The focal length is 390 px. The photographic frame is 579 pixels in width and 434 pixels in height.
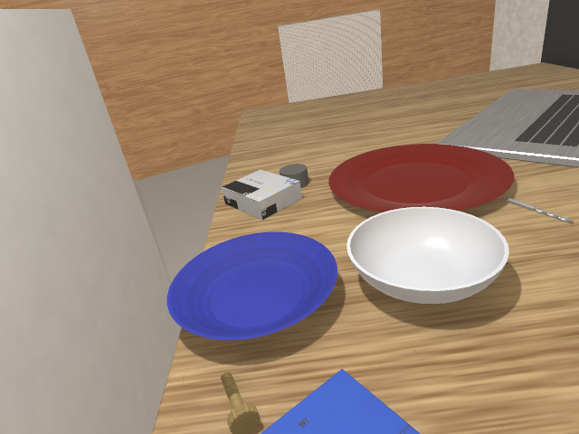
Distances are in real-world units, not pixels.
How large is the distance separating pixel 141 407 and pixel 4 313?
1.706ft

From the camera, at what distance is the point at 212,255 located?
39.0 centimetres

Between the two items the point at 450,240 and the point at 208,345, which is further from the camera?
the point at 450,240

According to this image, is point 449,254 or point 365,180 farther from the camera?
point 365,180

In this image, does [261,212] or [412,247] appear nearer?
[412,247]

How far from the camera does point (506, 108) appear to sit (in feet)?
2.27

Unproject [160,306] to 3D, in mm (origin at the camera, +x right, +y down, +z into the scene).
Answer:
(-399, 275, 1215)

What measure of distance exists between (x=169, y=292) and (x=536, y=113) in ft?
2.10

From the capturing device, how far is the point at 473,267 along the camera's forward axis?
1.096 ft

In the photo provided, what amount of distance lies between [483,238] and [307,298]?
6.36 inches

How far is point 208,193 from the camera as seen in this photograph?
2.74 m

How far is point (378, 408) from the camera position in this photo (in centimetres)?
21.5

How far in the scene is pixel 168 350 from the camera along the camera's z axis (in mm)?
1227

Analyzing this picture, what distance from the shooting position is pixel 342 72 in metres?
1.97

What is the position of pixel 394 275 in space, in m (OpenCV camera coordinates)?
(0.093, 0.051, 0.347)

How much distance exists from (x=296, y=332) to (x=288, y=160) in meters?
0.40

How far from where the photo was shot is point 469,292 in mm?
279
